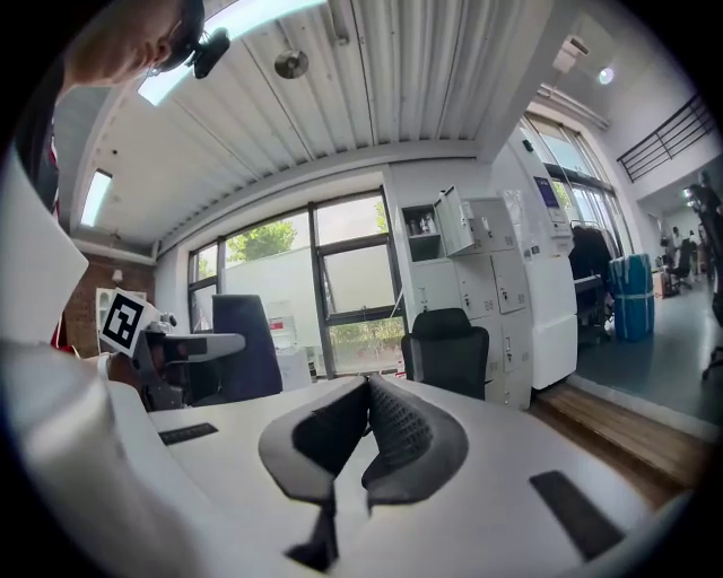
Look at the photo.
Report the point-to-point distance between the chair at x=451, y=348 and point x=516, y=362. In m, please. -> 0.674
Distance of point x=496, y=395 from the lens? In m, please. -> 1.014
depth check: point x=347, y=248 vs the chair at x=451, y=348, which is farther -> point x=347, y=248
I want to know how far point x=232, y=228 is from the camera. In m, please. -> 2.246
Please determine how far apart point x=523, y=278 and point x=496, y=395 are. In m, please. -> 0.937
